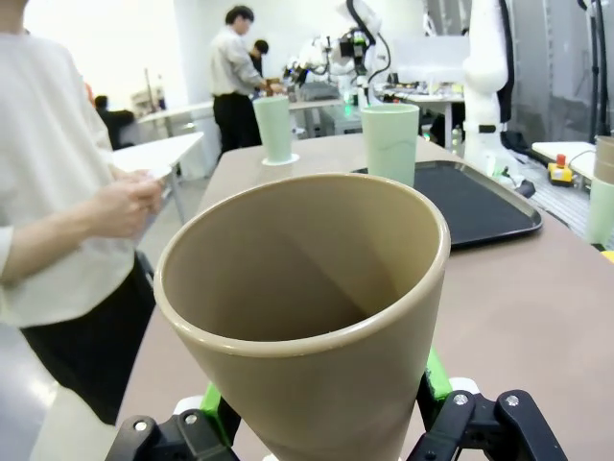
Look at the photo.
nearest to cam (the point at (171, 133)|the point at (98, 228)):
the point at (98, 228)
the point at (233, 247) distance to camera:
5 inches
the point at (569, 105) camera distance:
106 inches
estimated 3D distance, the tan cup located at (308, 318) to the point at (126, 290):
22 inches
the tan cup located at (308, 318) distance from lens:
6 inches
farther object (the point at (519, 21) | the point at (34, 264)):
the point at (519, 21)
point-to-point distance the point at (98, 228)–the point at (171, 133):
161 inches
